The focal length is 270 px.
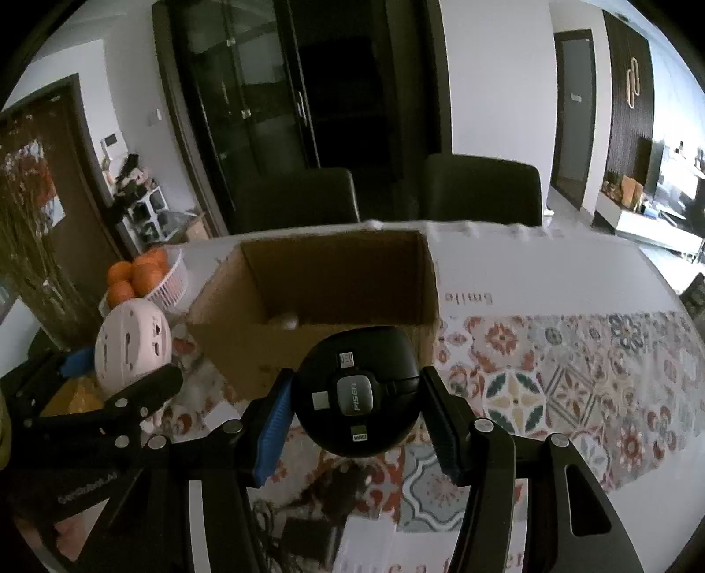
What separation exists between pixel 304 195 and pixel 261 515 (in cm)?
68.5

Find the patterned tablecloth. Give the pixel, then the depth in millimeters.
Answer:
(573, 379), 273 millimeters

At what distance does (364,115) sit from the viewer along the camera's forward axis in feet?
4.033

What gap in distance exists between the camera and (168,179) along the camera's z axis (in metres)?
1.389

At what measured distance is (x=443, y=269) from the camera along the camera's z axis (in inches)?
18.42

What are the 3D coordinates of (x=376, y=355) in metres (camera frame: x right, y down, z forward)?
(0.008, 0.020, 0.104)

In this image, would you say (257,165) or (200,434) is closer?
(200,434)

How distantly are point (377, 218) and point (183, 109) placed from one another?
147.4 centimetres

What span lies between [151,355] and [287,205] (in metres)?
0.642

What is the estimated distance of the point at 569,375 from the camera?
0.279 metres

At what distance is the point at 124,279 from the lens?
460mm

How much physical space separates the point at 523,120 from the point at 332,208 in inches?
45.58

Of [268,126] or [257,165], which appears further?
[257,165]

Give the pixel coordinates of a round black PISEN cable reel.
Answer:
[357, 392]

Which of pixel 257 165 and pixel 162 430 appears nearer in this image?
pixel 162 430

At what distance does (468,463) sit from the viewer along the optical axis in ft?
0.202

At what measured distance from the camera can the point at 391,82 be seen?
1.089 meters

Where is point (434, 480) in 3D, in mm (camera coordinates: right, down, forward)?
(80, 183, 230)

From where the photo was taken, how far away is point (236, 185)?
1.554 meters
